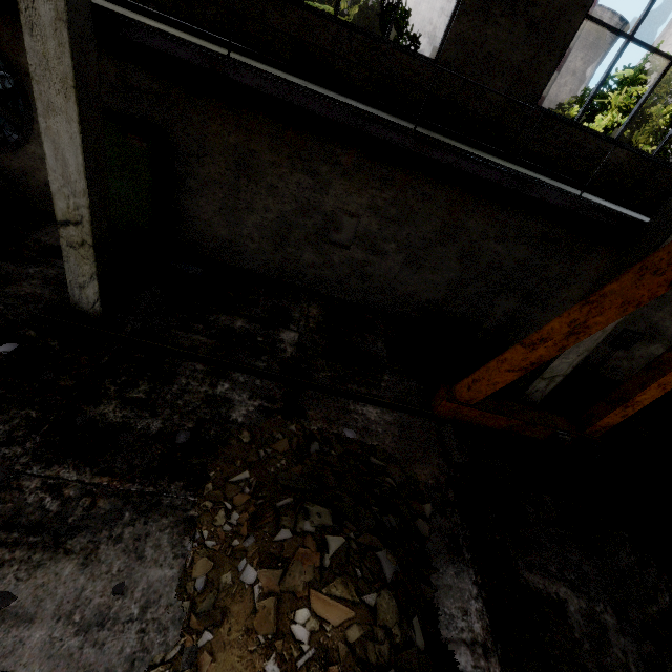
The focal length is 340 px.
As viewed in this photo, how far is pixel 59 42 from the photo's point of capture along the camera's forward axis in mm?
3512

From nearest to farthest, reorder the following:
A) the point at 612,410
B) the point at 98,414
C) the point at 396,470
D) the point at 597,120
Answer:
the point at 98,414 < the point at 396,470 < the point at 612,410 < the point at 597,120

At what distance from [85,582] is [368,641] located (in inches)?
104

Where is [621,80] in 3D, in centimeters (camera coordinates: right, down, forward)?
(1072, -962, 1264)

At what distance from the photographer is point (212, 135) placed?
21.6ft

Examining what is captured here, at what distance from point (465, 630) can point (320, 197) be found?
24.2 feet

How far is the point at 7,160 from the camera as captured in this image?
6953 millimetres

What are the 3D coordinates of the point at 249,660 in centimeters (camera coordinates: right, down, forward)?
(-72, 271, 280)

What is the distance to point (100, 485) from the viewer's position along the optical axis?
3.74 metres

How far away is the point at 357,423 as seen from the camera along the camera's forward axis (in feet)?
18.4

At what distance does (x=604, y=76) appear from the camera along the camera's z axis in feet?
19.5

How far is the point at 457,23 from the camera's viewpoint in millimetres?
5539

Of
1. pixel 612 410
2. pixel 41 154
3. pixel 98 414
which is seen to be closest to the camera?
pixel 98 414

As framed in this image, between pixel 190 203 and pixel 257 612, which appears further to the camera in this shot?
pixel 190 203

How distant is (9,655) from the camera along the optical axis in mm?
2646

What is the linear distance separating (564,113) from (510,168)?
44.5ft

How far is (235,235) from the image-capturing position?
25.5 ft

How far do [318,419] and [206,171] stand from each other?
219 inches

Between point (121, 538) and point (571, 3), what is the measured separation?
31.7 ft

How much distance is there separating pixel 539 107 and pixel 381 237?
3.68 m

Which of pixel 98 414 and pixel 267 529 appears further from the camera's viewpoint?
pixel 98 414

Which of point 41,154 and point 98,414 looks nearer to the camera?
point 98,414

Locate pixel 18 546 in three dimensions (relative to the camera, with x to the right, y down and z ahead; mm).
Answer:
(-2976, 1973, 3148)
